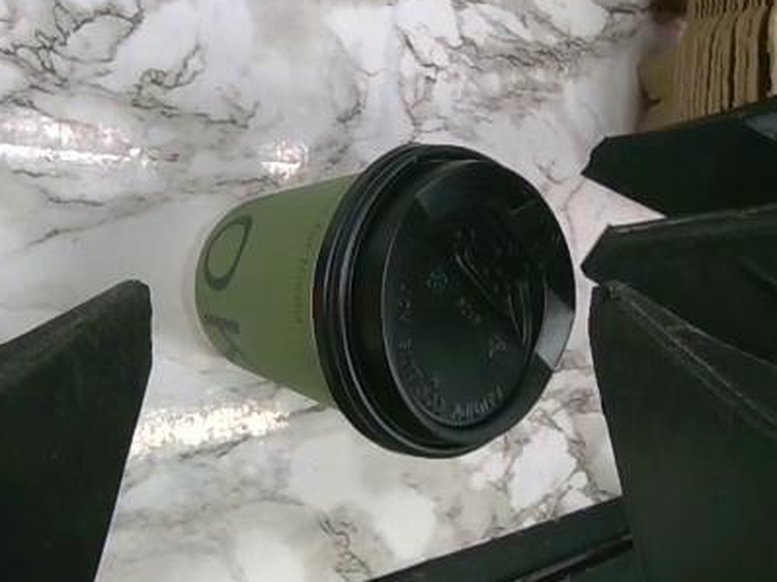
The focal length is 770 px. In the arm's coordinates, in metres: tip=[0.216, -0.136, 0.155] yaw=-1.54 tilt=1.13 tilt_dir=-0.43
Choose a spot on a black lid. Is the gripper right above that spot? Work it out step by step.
Black lid: at (444, 276)
Spot straight below the gripper: (87, 283)
Error right in the image ≈ 0.049 m
Error up in the image ≈ 0.002 m
Image right, in the arm's axes = (cos(yaw), sin(yaw)) = (cos(-1.54), sin(-1.54)) = (0.031, -1.000)
Image up, in the arm's axes = (-sin(yaw), cos(yaw)) = (1.000, 0.031)
Move = error right · image right + error up · image up = 0.049 · (0.031, -1.000) + 0.002 · (1.000, 0.031) = (0.004, -0.049) m
Goal = tip + move = (0.216, -0.136) + (0.004, -0.049) = (0.220, -0.185) m
Length of the move = √(0.004² + (-0.049)²) = 0.049 m
Lined up (within 0.02 m)? 0.049 ≥ 0.02, so no
